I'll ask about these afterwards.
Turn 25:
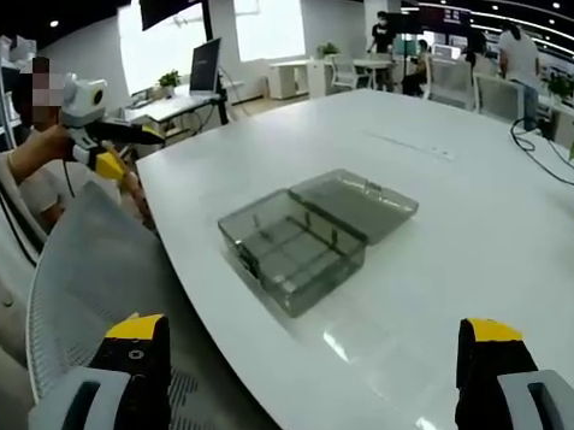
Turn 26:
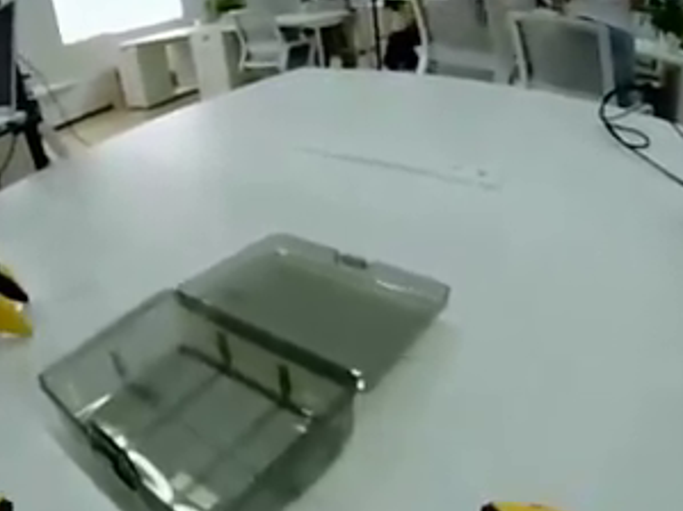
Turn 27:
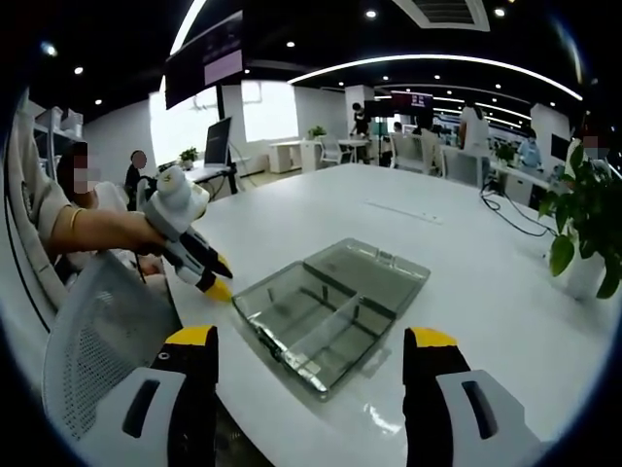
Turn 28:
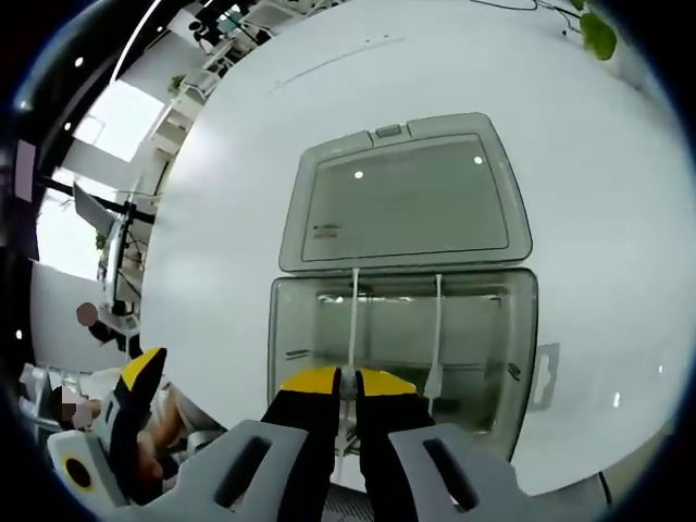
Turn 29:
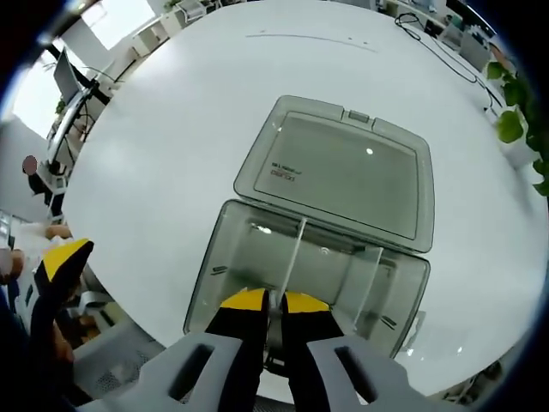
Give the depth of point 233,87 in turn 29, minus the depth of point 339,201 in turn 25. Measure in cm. -14.9 centimetres
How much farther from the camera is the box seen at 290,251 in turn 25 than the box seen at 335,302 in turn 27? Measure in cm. 6.8 centimetres
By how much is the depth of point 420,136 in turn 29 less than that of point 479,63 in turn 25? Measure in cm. 118.0 centimetres
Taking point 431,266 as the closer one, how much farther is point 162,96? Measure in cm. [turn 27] about 239.1 centimetres
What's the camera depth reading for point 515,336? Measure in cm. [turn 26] about 33.3 centimetres
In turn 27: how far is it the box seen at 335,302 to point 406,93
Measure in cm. about 289.7 centimetres
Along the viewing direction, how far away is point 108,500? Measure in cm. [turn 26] about 22.3 centimetres
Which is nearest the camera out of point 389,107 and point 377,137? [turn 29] point 377,137
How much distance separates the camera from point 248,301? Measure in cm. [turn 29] about 9.0 centimetres
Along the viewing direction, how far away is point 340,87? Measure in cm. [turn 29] about 19.1 centimetres
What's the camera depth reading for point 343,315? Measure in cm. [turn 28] about 17.3 centimetres
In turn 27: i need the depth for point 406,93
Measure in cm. about 199.8 centimetres
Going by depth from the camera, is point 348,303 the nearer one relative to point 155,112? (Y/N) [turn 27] Y
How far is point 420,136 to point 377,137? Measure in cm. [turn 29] about 9.6 centimetres
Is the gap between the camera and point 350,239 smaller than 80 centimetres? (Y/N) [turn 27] Y
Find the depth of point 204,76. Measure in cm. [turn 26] about 377.3 centimetres
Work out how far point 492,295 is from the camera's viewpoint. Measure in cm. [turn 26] about 37.7 centimetres
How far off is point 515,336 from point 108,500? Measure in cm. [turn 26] about 28.9 centimetres
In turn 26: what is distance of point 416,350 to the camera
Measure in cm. about 32.8 centimetres
